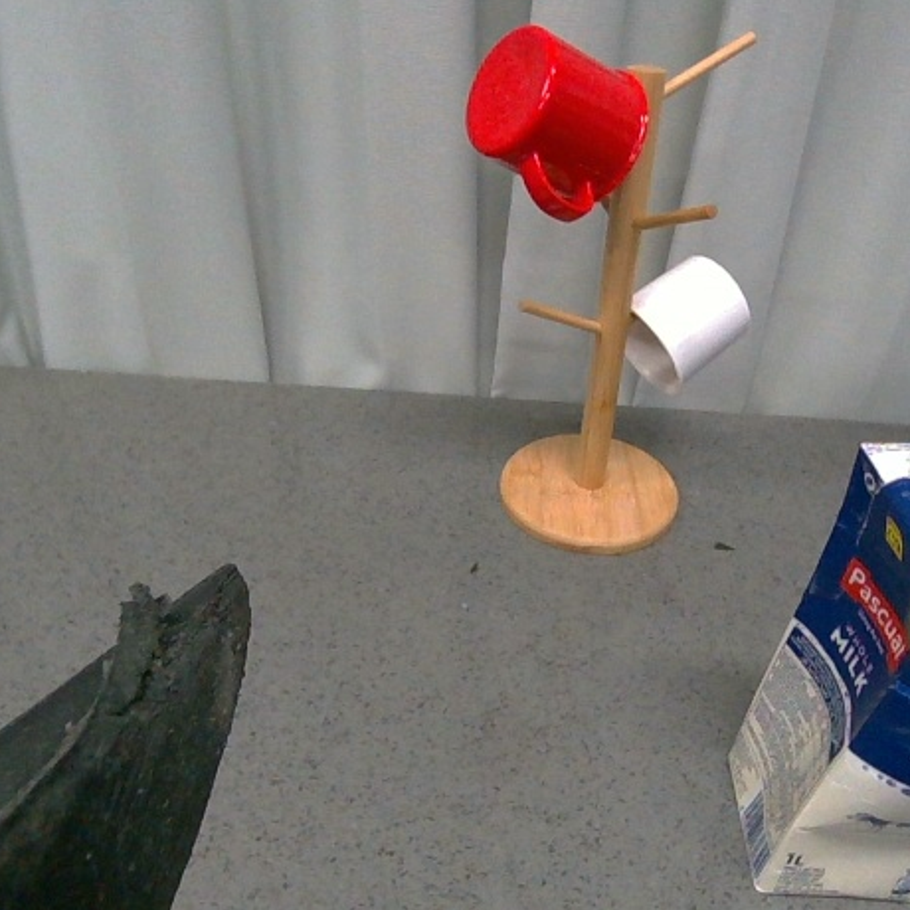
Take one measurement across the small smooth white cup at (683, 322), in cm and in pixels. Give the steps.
Physical size ≈ 6.3 cm
Opposite edges: (650, 283), (713, 357)
Apparent size = √((713 - 650)² + (357 - 283)²) = 97 px
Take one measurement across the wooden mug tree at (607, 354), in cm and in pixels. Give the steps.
Physical size ≈ 29.2 cm
Opposite edges: (575, 548), (655, 68)
Apparent size = √((655 - 575)² + (548 - 68)²) = 487 px
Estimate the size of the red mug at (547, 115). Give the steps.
Physical size ≈ 9.2 cm
Opposite edges: (479, 70), (629, 170)
Apparent size = √((629 - 479)² + (170 - 70)²) = 180 px
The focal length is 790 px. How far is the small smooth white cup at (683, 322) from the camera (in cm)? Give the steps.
Depth = focal length × physical size / apparent size = 790 × 6.3 / 97 = 51.3 cm
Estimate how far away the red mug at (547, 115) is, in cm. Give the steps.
Depth = focal length × physical size / apparent size = 790 × 9.2 / 180 = 40.4 cm
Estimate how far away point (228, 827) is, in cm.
36.0
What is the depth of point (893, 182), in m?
0.585
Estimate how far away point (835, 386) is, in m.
0.688
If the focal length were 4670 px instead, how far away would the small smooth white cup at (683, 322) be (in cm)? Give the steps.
Depth = focal length × physical size / apparent size = 4670 × 6.3 / 97 = 303.3 cm
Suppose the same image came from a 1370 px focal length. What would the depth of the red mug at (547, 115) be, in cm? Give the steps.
Depth = focal length × physical size / apparent size = 1370 × 9.2 / 180 = 70.0 cm
